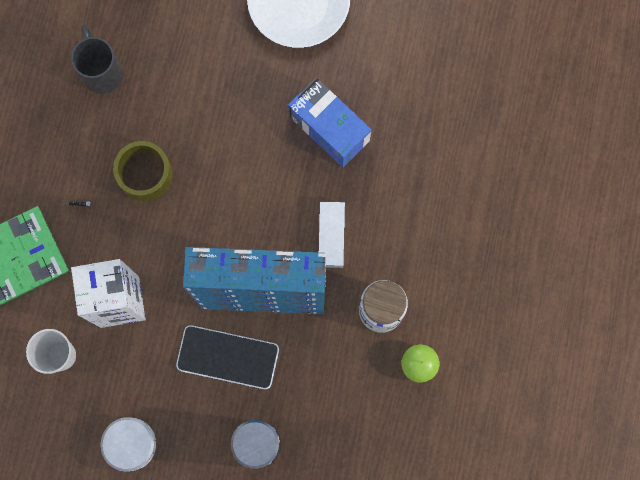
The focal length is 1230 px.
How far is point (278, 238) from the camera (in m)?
2.036
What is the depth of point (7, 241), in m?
2.028
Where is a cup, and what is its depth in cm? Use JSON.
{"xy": [50, 351], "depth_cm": 200.2}
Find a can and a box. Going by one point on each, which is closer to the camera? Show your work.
Can: at (128, 444), depth ~ 194.6 cm
Box: at (256, 280), depth ~ 174.0 cm
Compare the depths: 174.0 < 194.6
Closer to the camera: box
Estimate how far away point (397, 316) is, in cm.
189.3
